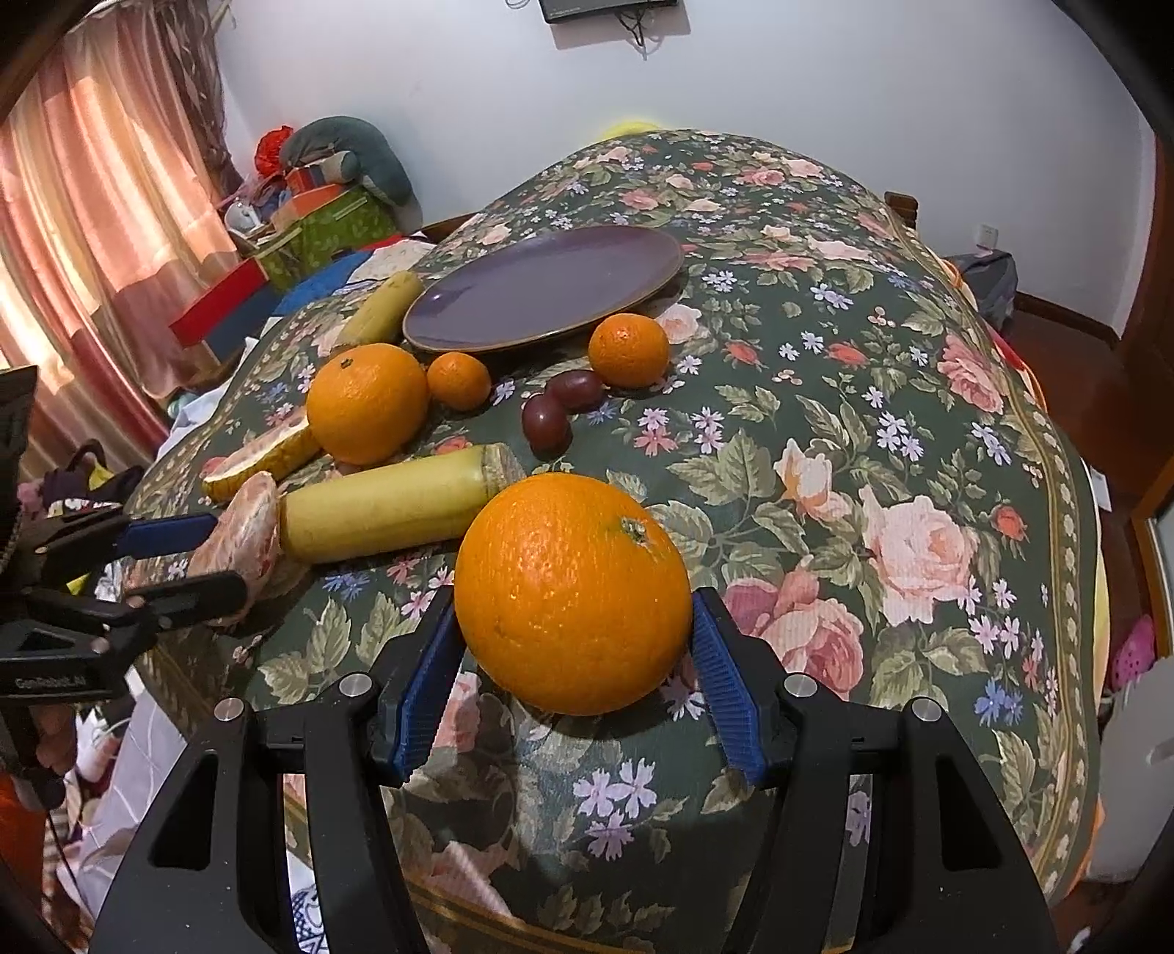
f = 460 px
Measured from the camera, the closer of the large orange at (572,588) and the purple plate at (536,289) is the large orange.
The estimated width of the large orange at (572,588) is 2.3 inches.
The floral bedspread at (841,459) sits 6.6 inches from the camera.
